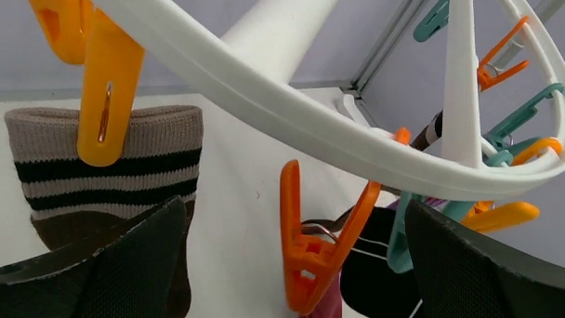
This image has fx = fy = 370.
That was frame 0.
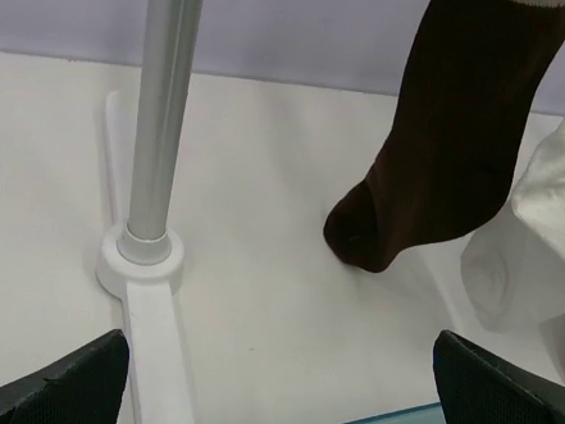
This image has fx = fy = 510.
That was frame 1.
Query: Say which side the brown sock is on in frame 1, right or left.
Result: right
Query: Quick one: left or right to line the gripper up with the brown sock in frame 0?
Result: left
